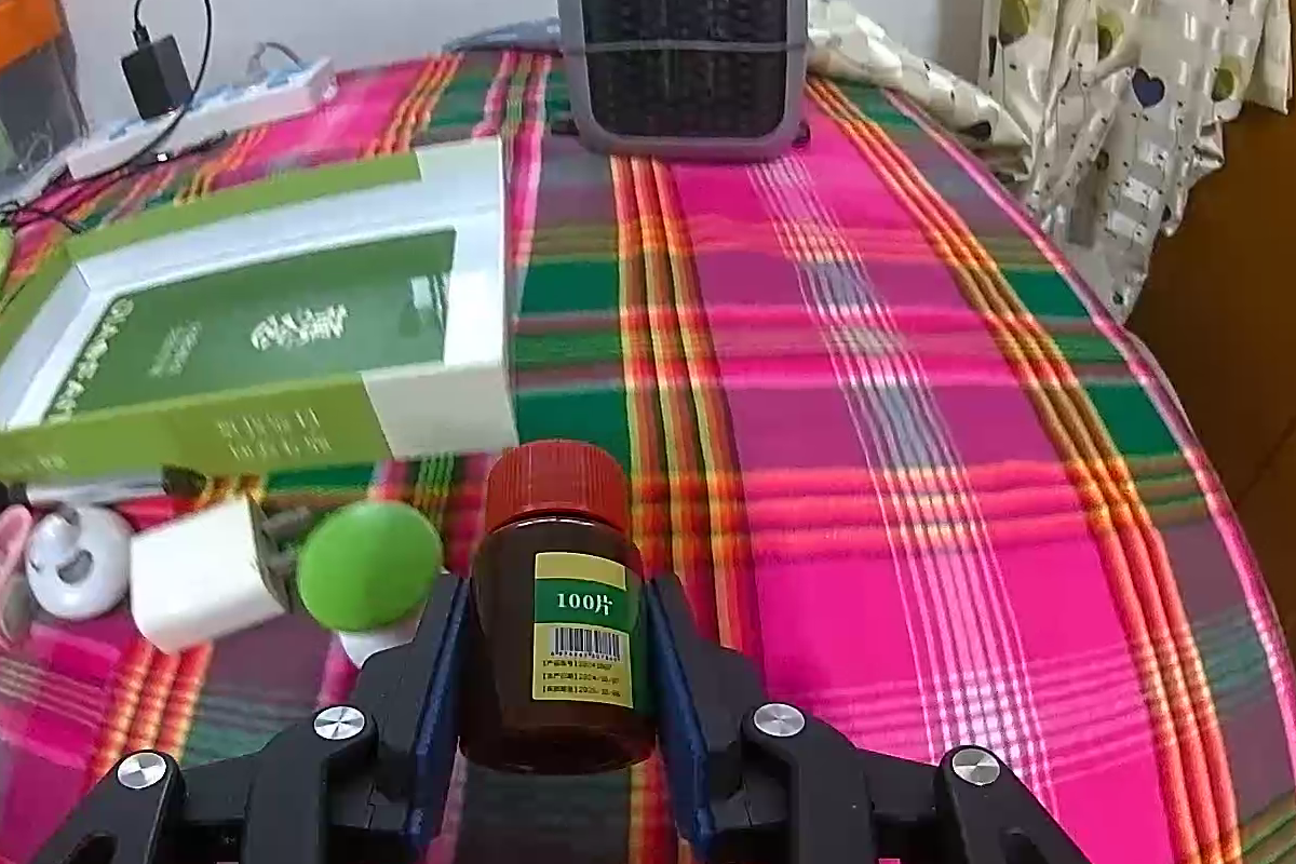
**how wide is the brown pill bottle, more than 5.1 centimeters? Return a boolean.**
False

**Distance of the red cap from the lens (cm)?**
11.7 centimeters

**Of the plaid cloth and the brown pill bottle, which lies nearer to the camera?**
The brown pill bottle

